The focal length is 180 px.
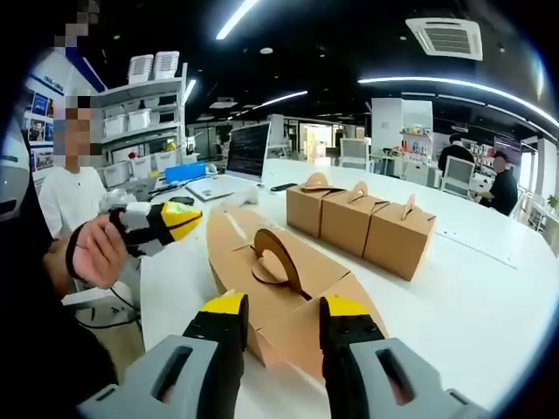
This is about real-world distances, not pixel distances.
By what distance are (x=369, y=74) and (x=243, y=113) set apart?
397.2 cm

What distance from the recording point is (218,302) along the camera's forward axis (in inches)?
3.70

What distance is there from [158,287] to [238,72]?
13.764 feet

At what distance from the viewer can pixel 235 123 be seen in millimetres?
5274

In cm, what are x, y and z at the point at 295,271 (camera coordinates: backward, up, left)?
(-12.4, -4.2, -0.8)

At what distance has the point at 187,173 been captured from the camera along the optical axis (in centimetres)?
99.5

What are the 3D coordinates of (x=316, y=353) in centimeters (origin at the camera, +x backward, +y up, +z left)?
(-9.7, -9.8, -2.3)

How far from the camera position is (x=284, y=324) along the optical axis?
0.324 ft

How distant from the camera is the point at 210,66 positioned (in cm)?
255.2

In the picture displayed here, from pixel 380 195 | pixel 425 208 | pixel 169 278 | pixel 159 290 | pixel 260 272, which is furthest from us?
pixel 380 195

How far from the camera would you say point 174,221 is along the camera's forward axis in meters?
0.187

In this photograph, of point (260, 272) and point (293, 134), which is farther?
point (293, 134)

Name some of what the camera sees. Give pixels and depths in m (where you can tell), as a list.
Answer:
- opened paper box [276, 278]: 0.136 m
- monitor [249, 151]: 0.765 m
- white tabletop [489, 296]

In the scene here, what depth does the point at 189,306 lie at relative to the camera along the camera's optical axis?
0.194 meters

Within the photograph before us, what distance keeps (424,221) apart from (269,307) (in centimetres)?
24.7

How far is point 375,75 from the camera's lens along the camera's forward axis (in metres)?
2.685

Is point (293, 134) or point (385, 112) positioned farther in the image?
point (293, 134)

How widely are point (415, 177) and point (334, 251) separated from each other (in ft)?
9.323
